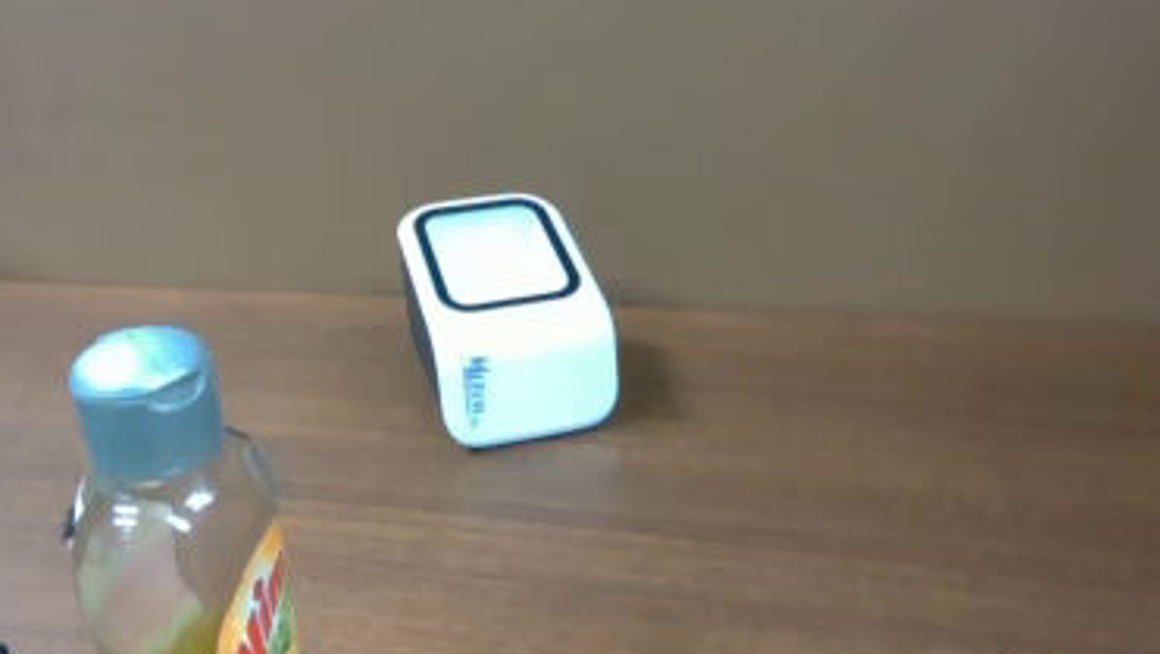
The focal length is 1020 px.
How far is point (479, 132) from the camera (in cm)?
60.6
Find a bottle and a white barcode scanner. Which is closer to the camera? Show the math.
Bottle: pixel (179, 546), depth ~ 22.6 cm
White barcode scanner: pixel (511, 320), depth ~ 48.1 cm
Depths: 22.6 < 48.1
Closer: bottle
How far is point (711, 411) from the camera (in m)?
0.517
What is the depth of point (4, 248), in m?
0.721
